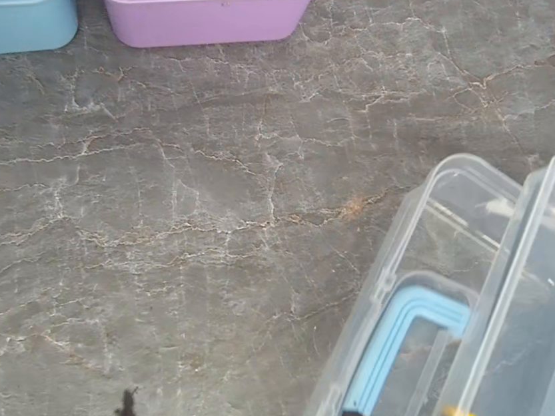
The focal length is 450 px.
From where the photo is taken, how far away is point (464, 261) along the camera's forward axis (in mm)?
357

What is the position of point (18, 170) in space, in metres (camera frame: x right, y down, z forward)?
(-0.178, -0.024, 0.287)

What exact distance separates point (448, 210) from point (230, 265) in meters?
0.172

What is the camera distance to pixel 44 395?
27.2cm

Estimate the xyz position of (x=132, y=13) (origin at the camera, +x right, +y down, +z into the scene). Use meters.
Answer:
(-0.093, -0.116, 0.271)

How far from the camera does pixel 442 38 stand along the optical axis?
38.6 cm

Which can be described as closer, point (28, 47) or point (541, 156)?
point (28, 47)

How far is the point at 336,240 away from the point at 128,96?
0.590 ft

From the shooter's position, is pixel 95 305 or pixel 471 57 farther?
pixel 471 57

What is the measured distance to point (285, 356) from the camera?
313mm

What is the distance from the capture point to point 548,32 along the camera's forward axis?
0.413m

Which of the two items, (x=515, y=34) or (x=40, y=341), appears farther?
(x=515, y=34)

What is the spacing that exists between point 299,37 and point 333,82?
4.3 centimetres

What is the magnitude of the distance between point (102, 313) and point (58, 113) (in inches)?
5.28

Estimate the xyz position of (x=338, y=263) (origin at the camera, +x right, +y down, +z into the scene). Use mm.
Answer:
(42, 37, 333)

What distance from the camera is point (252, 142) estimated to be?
33.1 cm

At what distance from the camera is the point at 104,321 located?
0.942ft

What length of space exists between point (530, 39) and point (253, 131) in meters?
0.259

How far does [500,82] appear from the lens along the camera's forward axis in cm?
39.3

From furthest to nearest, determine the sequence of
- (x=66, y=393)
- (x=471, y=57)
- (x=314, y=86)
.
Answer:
(x=471, y=57) > (x=314, y=86) > (x=66, y=393)

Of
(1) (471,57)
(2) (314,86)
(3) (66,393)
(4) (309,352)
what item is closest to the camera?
(3) (66,393)

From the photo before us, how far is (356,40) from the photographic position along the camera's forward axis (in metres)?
0.366

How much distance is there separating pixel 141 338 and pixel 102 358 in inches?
1.07
